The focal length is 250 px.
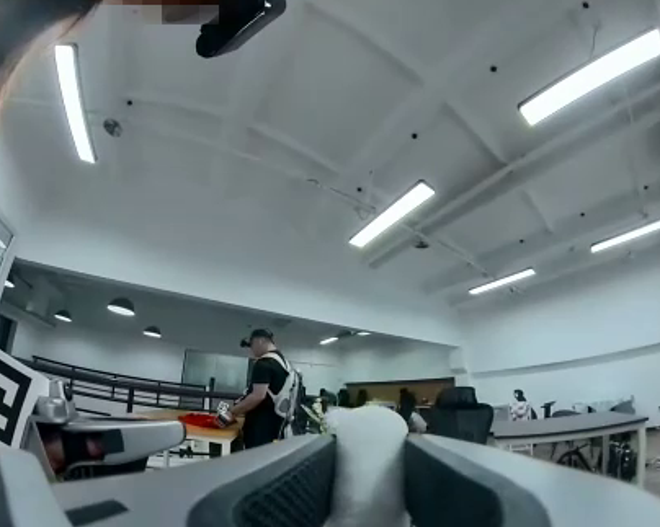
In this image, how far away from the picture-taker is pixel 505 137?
2.187 meters

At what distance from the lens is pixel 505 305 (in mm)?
4171

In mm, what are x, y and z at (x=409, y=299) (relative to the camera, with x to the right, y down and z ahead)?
(1567, 687, 4680)

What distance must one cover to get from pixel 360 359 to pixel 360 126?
18.499ft

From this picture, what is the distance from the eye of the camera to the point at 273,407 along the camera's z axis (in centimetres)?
171.4

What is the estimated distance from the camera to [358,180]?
3142mm

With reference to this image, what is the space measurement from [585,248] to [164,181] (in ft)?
21.713

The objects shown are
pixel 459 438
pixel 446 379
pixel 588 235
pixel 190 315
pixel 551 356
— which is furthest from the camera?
pixel 190 315

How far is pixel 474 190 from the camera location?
2.621 m

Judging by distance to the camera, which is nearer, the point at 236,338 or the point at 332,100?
the point at 332,100

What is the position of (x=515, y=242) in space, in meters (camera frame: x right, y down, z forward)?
(2.972, -0.471, 3.386)

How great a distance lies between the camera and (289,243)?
3.946 metres

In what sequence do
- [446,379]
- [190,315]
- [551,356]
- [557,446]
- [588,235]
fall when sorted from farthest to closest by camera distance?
[190,315]
[446,379]
[551,356]
[588,235]
[557,446]

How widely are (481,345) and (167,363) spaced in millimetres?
7908

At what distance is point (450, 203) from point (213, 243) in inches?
124.94

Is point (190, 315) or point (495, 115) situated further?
point (190, 315)

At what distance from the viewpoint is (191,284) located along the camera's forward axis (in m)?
3.049

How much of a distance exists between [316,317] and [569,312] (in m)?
4.389

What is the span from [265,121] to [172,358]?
637.9 cm

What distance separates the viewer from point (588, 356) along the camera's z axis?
2505mm

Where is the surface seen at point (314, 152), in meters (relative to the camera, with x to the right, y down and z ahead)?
(-0.200, -1.301, 2.888)

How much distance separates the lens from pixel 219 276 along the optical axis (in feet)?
10.690

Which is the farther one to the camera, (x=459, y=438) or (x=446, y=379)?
(x=446, y=379)
